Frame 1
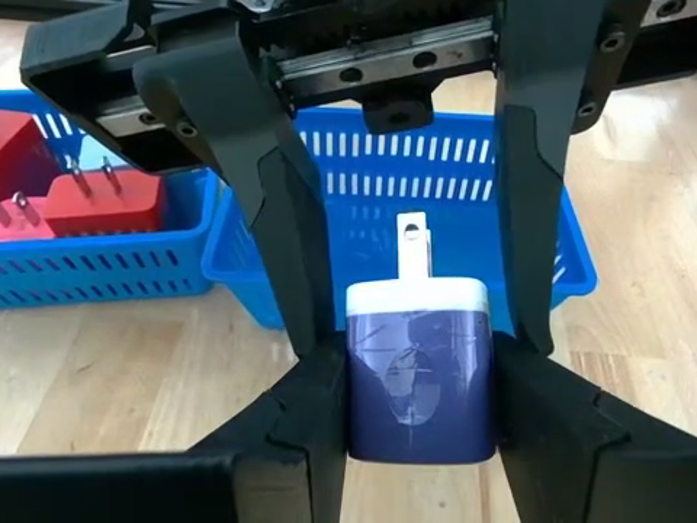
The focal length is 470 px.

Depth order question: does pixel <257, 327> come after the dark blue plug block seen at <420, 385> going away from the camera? Yes
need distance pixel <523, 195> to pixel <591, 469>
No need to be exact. Just about 2 inches.
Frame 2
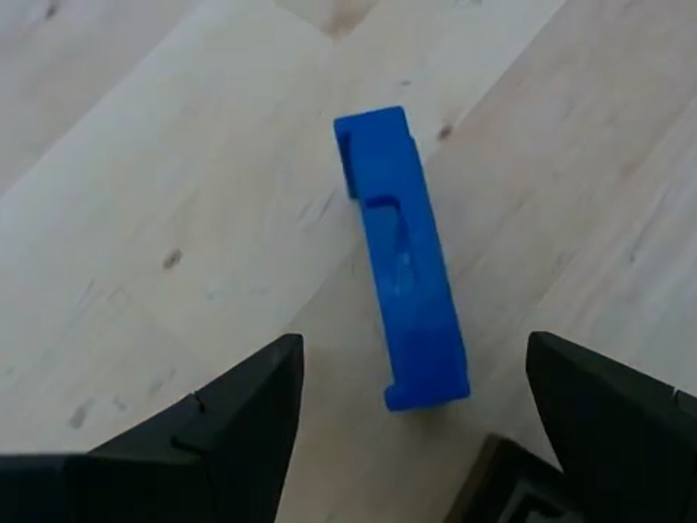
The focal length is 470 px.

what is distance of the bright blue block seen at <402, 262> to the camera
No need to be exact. It's about 4 inches away.
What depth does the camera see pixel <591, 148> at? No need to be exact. Around 5 inches.
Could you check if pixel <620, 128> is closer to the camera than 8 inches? Yes
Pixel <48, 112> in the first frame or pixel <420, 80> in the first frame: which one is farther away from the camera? Pixel <48, 112> in the first frame is further.
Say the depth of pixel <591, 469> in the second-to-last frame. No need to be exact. Depth: 2 inches.
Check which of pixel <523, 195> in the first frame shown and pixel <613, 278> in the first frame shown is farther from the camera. That's pixel <613, 278> in the first frame shown.
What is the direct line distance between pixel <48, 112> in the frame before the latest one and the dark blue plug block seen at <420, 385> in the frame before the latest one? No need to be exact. They're about 10 inches apart.
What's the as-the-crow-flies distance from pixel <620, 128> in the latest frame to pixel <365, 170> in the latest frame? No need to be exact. The distance is about 3 inches.
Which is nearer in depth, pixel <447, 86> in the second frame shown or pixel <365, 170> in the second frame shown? Pixel <365, 170> in the second frame shown is nearer.
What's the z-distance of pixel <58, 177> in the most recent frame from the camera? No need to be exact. That's 5 inches.
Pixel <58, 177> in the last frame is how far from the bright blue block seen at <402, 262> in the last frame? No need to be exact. ~4 inches
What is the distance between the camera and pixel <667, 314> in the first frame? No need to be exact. Approximately 9 inches.
